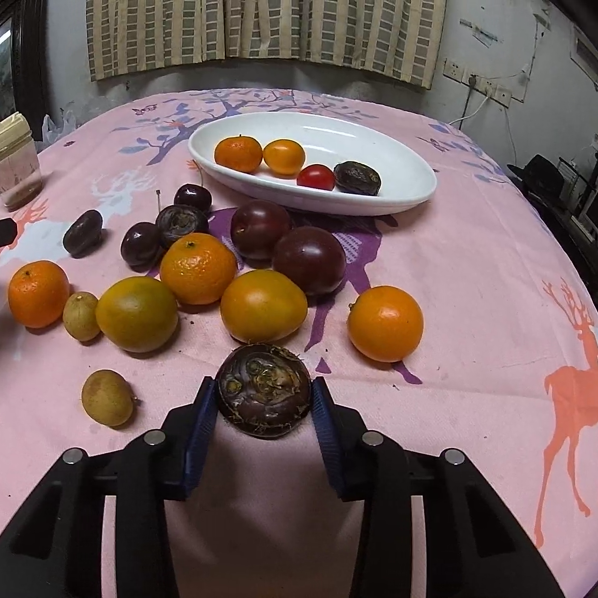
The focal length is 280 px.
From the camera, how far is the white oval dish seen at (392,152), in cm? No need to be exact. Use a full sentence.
From the viewpoint of this photo, the white oval dish seen at (392,152) is 29 centimetres away.
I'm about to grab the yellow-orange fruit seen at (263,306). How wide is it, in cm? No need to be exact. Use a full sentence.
Measured across, the yellow-orange fruit seen at (263,306) comes to 4 centimetres.
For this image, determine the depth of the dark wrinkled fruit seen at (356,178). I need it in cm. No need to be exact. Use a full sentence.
The distance between the lens and the dark wrinkled fruit seen at (356,178) is 21 centimetres.
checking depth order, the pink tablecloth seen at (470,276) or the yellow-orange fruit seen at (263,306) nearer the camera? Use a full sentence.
Between the pink tablecloth seen at (470,276) and the yellow-orange fruit seen at (263,306), the one that comes first in depth is the yellow-orange fruit.
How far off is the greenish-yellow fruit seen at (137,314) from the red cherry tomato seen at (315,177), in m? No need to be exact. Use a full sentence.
From the red cherry tomato seen at (315,177) to the greenish-yellow fruit seen at (137,314) it is 0.16 metres.
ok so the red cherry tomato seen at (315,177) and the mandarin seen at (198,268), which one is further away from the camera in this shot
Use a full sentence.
In terms of distance to the camera, between the red cherry tomato seen at (315,177) and the mandarin seen at (198,268) the larger belongs to the red cherry tomato.
